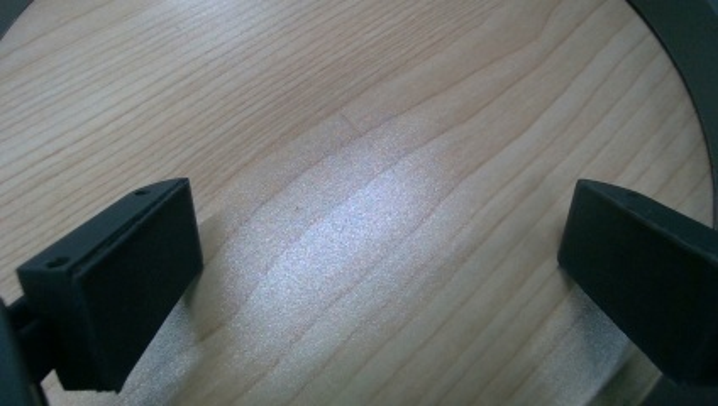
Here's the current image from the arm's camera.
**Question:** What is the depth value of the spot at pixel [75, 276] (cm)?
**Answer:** 5.1 cm

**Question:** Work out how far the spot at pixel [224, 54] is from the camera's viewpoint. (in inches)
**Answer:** 4.8 in

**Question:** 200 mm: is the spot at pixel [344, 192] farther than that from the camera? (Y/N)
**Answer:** N

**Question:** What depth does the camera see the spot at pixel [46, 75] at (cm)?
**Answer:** 11.6 cm

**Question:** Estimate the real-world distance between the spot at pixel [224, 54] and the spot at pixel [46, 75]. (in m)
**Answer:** 0.056 m

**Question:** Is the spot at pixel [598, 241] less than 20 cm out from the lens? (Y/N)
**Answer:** Y

